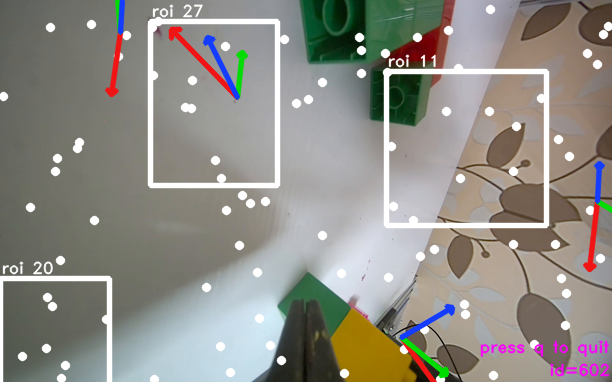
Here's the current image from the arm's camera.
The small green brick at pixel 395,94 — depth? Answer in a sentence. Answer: It's 13.6 cm away.
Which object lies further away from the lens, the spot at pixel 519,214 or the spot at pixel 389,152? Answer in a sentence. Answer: The spot at pixel 519,214 is the more distant one.
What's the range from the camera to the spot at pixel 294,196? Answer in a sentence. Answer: Its depth is about 11.8 cm.
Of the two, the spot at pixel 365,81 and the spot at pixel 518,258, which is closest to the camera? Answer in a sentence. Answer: The spot at pixel 365,81 is the nearer one.
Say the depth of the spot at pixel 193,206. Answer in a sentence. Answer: I'd say 7.9 cm.
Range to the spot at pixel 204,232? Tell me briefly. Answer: Depth: 8.5 cm.
